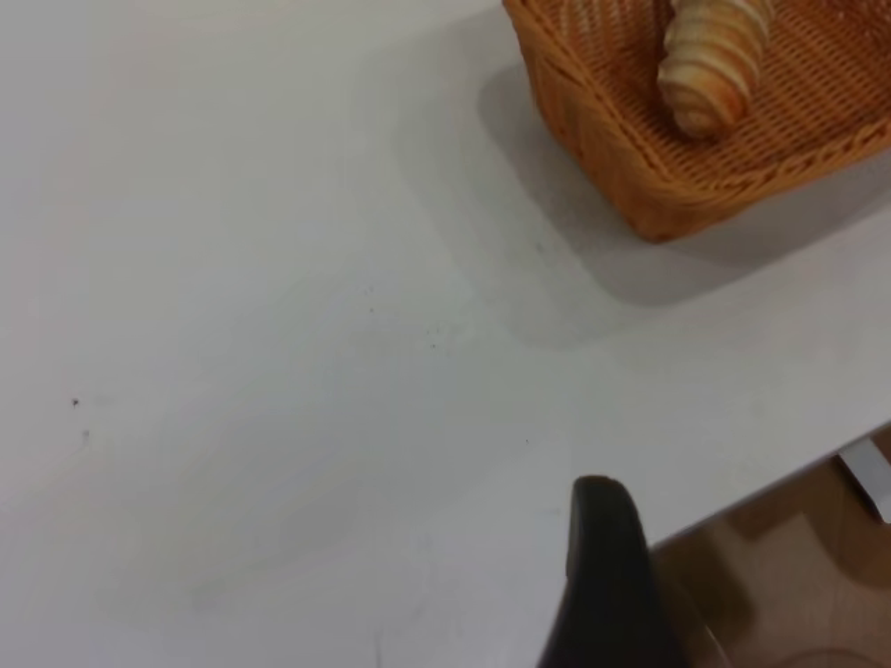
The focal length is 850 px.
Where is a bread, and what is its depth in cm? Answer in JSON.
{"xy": [716, 38], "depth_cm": 49.5}
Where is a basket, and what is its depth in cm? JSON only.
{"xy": [817, 117], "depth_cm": 52.7}
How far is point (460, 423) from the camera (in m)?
0.452
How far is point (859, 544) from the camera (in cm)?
115.8
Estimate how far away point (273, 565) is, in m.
0.417
